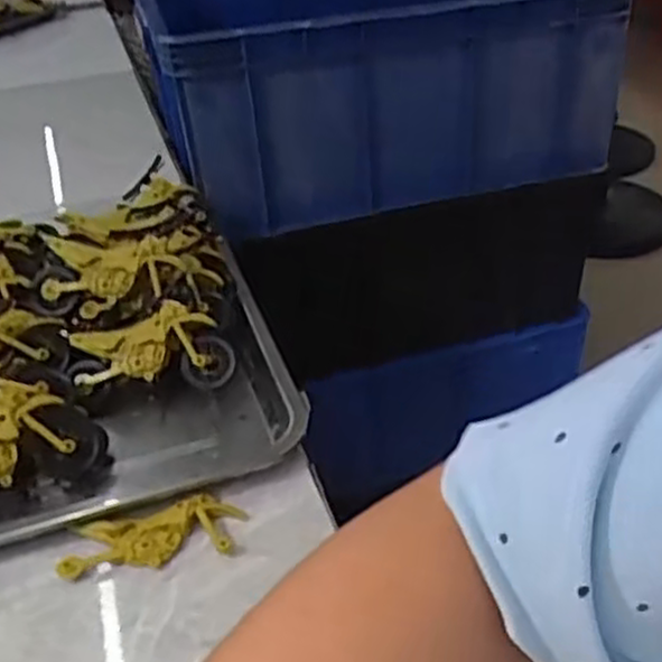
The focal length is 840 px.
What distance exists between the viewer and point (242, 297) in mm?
651

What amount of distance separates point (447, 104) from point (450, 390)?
0.400 metres

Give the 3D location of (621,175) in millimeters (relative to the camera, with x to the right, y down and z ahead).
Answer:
(915, -492, 2575)

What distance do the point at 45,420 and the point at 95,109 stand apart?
0.636 m

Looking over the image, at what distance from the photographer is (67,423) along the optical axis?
53.4cm

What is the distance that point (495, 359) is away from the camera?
1.170 m

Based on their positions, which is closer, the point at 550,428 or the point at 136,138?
the point at 550,428

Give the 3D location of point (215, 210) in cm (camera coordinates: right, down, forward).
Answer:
(-13.0, -13.8, 97.4)

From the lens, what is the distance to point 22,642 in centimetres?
44.6

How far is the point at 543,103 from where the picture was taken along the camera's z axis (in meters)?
0.991

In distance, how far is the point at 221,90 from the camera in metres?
0.867

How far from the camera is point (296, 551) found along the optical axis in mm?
477

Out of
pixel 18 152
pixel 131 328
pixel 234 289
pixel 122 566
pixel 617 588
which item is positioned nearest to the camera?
pixel 617 588

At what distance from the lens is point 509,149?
40.68 inches

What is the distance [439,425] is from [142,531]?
74.1cm

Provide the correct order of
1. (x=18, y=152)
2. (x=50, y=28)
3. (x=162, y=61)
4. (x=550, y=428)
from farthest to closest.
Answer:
1. (x=50, y=28)
2. (x=18, y=152)
3. (x=162, y=61)
4. (x=550, y=428)

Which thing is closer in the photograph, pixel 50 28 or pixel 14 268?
pixel 14 268

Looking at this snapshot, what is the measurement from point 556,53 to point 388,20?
22.7 centimetres

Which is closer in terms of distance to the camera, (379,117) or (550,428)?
(550,428)

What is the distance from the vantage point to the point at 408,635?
0.865 feet

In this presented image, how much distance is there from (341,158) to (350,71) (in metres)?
0.127

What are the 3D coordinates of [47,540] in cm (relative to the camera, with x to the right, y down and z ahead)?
(-16.1, 12.0, 49.4)

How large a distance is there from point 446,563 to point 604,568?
0.054 m
